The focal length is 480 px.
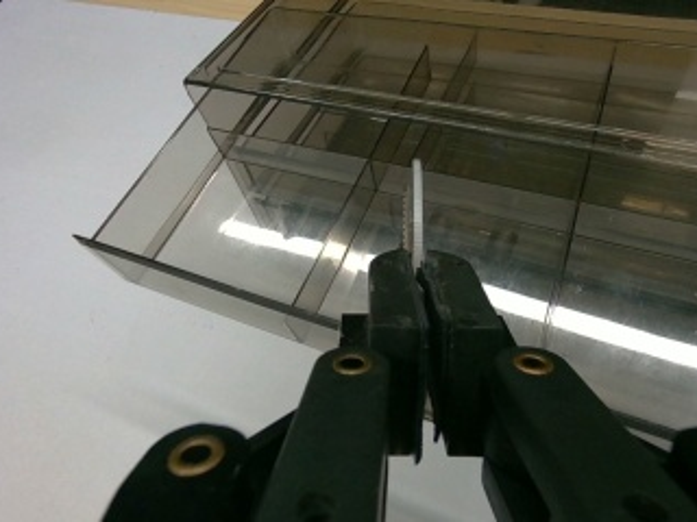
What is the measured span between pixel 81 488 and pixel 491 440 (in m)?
0.208

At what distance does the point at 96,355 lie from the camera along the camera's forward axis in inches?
9.82

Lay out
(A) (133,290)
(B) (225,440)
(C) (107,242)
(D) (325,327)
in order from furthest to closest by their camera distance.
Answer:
(A) (133,290), (C) (107,242), (D) (325,327), (B) (225,440)

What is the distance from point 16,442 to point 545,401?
10.09 inches

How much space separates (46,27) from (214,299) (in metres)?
0.473

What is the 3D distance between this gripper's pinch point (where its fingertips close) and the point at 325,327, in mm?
30

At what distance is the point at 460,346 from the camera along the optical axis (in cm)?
7.5

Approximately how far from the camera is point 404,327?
0.076 m

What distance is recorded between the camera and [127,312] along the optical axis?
0.856 ft

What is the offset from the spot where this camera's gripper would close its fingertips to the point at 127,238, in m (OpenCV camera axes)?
(-0.092, -0.014, 0.058)

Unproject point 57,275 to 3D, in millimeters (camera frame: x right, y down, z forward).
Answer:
(-169, 8, 285)

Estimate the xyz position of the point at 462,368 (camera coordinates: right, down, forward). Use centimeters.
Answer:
(1.9, 1.7, 7.5)

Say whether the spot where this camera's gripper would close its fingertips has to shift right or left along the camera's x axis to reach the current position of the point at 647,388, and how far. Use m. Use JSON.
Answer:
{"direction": "right", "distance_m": 0.109}

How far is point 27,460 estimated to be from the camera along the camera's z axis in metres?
0.224

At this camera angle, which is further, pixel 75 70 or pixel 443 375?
pixel 75 70

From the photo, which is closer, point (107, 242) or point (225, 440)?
point (225, 440)

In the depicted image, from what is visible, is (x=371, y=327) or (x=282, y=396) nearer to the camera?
(x=371, y=327)

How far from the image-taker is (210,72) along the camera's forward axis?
187 mm

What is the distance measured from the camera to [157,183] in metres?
0.179

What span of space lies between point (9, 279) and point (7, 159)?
120 mm

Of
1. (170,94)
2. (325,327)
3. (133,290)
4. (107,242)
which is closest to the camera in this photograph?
(325,327)

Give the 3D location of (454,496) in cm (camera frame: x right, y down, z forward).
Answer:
(4.1, 9.2, 18.2)

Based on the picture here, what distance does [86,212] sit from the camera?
1.024 ft

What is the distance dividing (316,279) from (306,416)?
18.9 centimetres

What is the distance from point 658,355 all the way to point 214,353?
0.201 metres

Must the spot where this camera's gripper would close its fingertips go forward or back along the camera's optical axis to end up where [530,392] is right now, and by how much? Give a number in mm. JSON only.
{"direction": "back", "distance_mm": 48}

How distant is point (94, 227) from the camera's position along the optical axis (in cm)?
30.3
